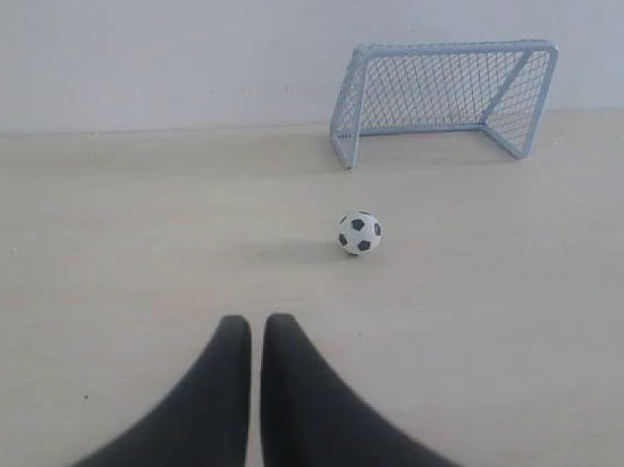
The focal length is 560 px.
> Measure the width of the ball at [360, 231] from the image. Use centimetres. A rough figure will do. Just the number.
3
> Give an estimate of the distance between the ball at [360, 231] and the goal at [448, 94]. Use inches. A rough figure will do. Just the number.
13
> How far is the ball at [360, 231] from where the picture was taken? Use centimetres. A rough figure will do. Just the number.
44
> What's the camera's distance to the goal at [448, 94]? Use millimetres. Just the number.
678
